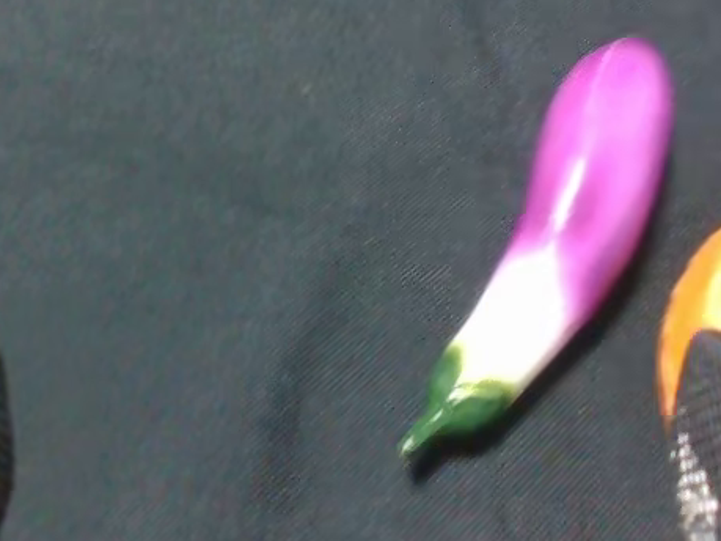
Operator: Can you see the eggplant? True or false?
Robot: true
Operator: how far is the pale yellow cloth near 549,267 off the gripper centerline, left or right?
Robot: I can't see the pale yellow cloth here.
